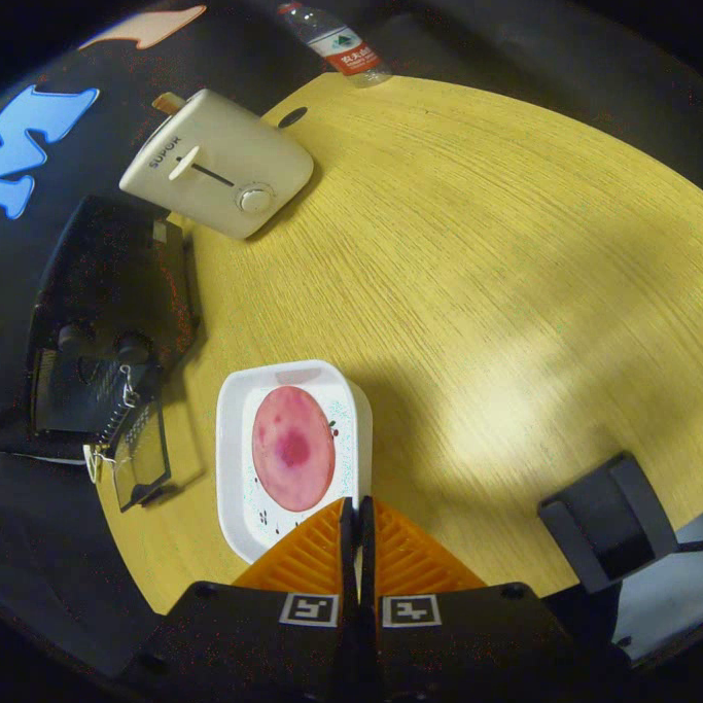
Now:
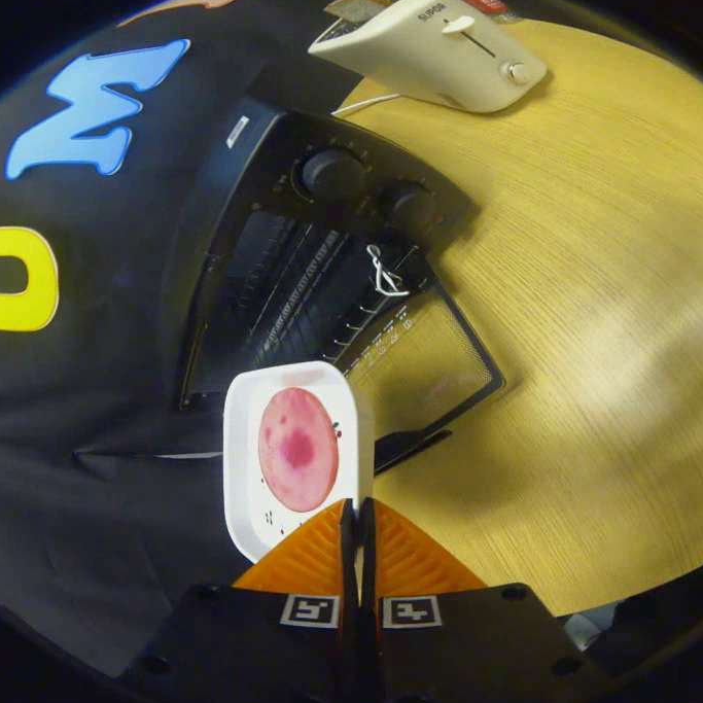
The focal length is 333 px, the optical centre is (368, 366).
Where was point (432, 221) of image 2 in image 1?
[154, 348]
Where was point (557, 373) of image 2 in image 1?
[209, 472]
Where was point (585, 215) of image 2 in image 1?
[248, 358]
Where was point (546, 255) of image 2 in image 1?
[219, 385]
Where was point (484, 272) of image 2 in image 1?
[193, 385]
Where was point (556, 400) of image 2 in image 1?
[207, 490]
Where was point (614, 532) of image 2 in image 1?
hidden
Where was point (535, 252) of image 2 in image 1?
[215, 381]
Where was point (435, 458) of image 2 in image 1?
[167, 503]
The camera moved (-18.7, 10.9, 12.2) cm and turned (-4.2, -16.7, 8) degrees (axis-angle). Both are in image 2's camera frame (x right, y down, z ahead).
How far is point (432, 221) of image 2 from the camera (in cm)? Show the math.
Same point in image 1: (154, 348)
Lens distortion: too large to triangulate
Estimated depth ≈ 23.2 cm
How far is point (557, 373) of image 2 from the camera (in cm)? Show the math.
Same point in image 1: (209, 472)
Lens distortion: too large to triangulate
Estimated depth ≈ 20.9 cm
